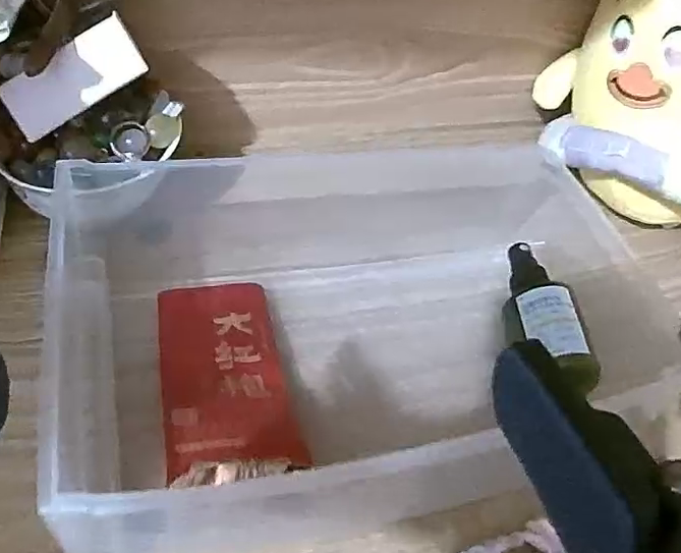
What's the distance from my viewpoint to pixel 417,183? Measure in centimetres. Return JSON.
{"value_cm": 32.4}
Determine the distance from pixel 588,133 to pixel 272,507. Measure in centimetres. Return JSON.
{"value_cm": 30.3}
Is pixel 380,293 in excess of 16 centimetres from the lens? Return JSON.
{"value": true}
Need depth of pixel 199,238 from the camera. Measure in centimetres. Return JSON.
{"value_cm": 30.8}
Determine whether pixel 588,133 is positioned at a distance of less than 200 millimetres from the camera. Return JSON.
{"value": false}
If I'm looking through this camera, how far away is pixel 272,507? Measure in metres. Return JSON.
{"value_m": 0.196}
